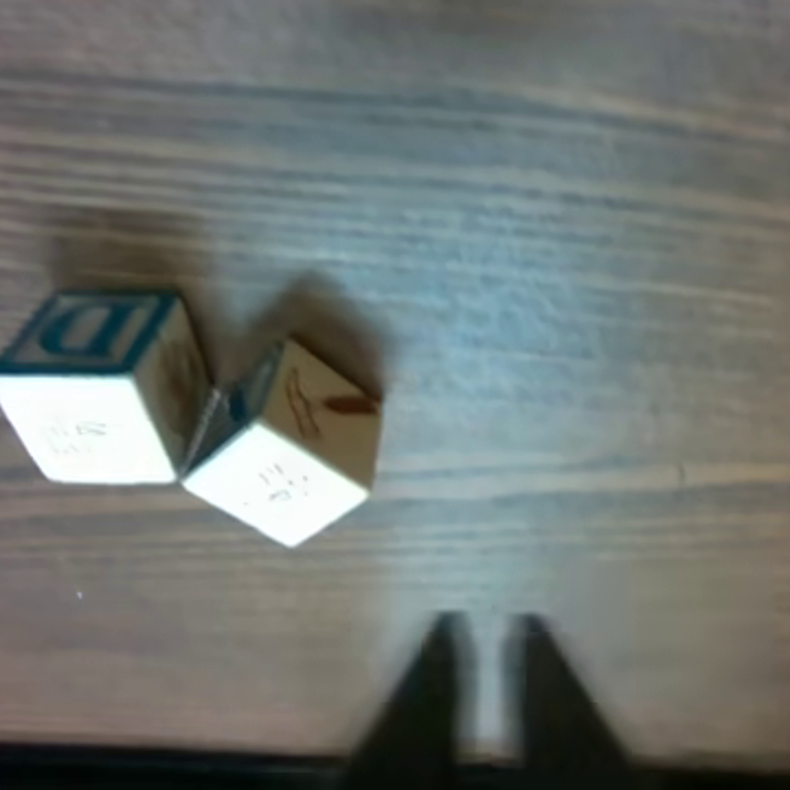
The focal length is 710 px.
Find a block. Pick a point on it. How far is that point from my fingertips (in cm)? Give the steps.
Where the fingertips would meet: at (483, 653), depth ≈ 9.5 cm
Block: at (99, 385), depth ≈ 13.5 cm
Forward = object depth - fingertip depth = 13.5 - 9.5 = 4.0 cm
Right of the fingertips ≈ -7.3 cm
Down from the fingertips ≈ -3.6 cm
Straight-line distance = √(forward² + right² + down²) = √(4.0² + (-7.3)² + (-3.6)²) = 9.1 cm
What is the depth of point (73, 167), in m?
0.137
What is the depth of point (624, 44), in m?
0.122
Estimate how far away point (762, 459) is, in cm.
19.0
